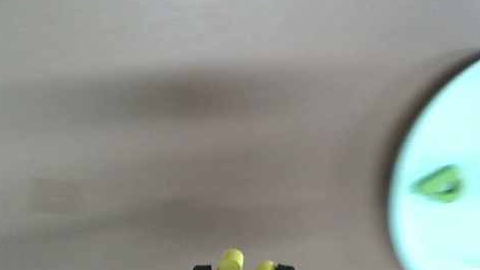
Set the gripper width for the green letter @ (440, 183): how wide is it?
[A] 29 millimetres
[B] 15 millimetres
[A] 29 millimetres
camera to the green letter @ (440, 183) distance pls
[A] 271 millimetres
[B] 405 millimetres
[A] 271 millimetres
